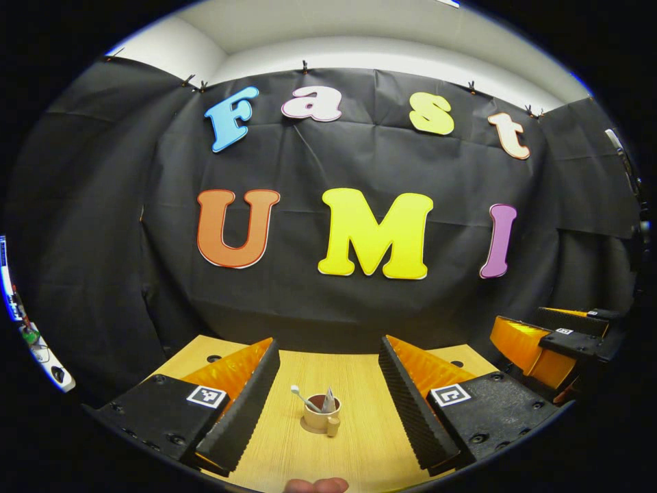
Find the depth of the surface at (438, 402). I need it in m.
0.054m
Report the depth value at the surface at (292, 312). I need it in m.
0.664m
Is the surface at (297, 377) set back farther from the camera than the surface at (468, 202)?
no
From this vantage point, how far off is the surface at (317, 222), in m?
0.644m
